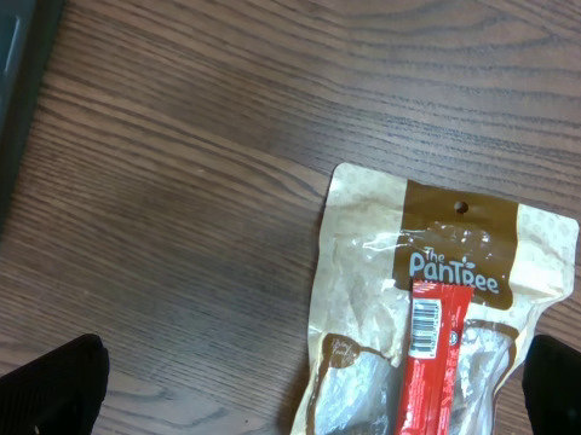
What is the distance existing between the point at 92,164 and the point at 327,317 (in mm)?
165

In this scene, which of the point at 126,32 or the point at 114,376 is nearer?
the point at 126,32

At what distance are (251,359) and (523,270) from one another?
17.2 centimetres

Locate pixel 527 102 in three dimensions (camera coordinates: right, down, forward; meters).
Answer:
(0.140, -0.068, 0.224)

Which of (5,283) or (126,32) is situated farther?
(5,283)

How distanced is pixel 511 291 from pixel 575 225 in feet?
0.211

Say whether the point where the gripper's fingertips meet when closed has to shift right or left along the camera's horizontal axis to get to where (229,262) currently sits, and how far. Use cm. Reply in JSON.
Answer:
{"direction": "left", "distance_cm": 4.0}

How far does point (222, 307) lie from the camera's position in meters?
0.244

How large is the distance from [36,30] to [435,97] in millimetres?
215

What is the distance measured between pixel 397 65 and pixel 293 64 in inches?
2.36

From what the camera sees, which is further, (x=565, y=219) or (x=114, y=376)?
(x=114, y=376)

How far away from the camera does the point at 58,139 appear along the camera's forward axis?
0.234 metres

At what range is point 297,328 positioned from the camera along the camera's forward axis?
24.5 centimetres

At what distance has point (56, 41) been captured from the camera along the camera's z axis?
227mm

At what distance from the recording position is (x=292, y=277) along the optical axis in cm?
24.1

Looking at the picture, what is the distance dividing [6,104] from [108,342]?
5.73 inches

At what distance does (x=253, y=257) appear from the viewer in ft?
0.787

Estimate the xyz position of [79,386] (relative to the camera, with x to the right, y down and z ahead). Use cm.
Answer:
(-4.5, 3.6, 8.5)

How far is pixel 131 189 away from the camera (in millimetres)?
236

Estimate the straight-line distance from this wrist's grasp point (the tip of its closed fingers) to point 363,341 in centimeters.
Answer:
14.2

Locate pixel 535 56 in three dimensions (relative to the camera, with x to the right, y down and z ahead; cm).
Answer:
(14.3, -9.4, 22.1)

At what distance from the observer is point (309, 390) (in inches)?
9.44

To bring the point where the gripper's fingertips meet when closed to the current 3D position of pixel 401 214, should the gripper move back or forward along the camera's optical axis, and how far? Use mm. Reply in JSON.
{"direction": "forward", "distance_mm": 128}

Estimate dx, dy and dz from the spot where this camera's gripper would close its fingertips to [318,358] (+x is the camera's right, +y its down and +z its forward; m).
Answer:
(0.014, 0.052, 0.142)

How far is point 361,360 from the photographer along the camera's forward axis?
23.0 cm
